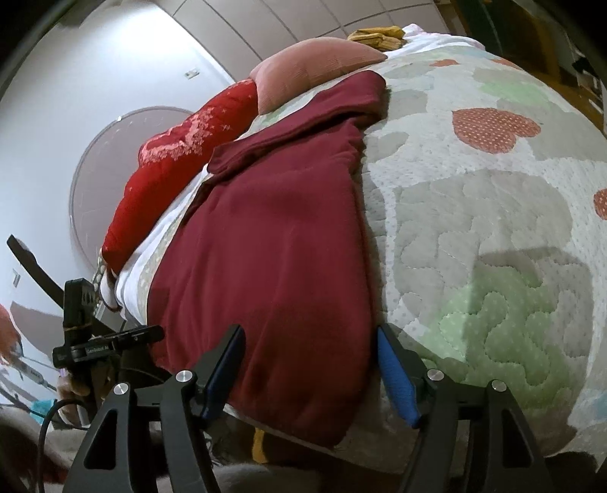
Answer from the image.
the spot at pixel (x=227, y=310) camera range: 18.3 centimetres
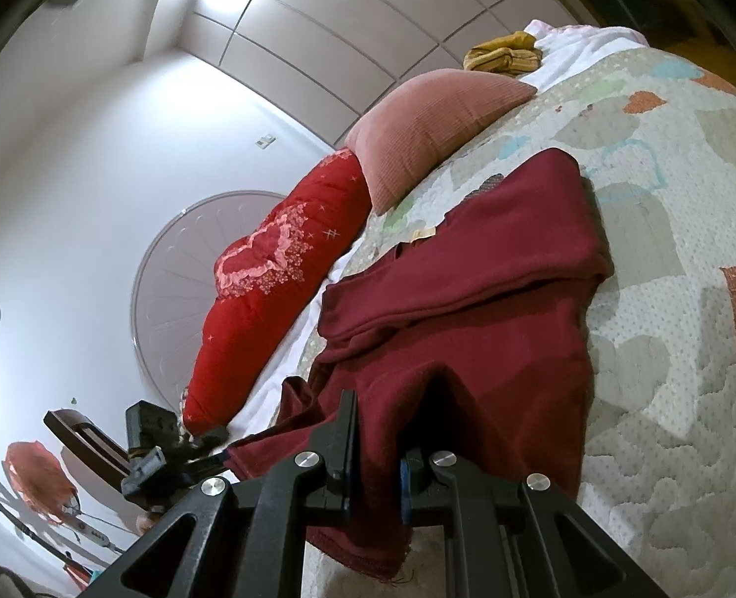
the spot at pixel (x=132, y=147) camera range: 136.7 centimetres
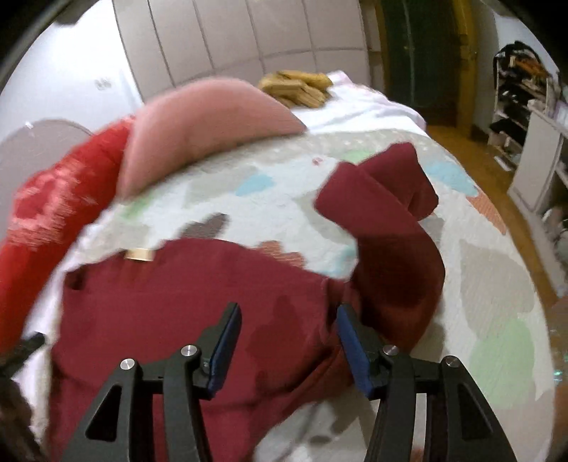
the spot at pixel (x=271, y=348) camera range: 15.2 centimetres
